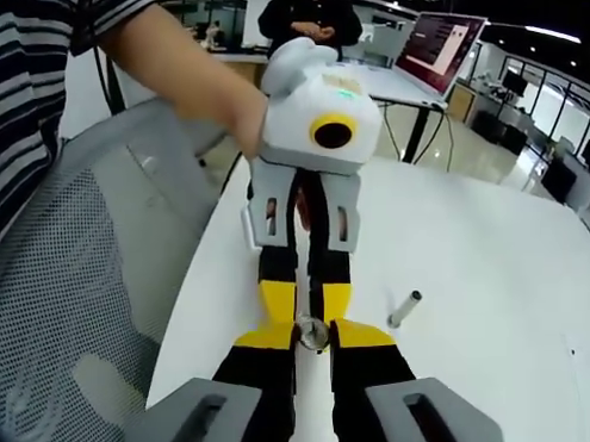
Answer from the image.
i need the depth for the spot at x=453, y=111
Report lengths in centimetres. 382.8
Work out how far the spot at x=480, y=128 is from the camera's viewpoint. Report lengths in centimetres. 368.1
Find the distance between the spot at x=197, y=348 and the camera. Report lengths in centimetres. 20.7
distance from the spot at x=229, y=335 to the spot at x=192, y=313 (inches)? 1.8
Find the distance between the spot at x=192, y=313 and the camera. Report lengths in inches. 9.2
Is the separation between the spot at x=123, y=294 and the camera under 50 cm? yep
